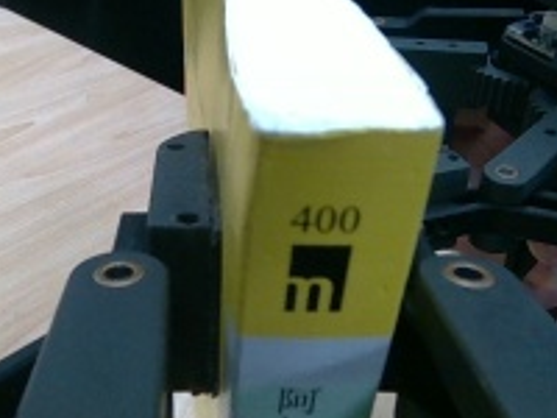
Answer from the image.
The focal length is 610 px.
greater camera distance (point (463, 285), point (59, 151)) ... point (59, 151)
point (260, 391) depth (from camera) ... 75 mm
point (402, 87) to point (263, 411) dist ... 43 mm
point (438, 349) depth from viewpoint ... 71 mm
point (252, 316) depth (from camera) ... 69 mm
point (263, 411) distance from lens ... 77 mm
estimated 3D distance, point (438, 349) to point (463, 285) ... 9 mm
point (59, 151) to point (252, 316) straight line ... 393 mm
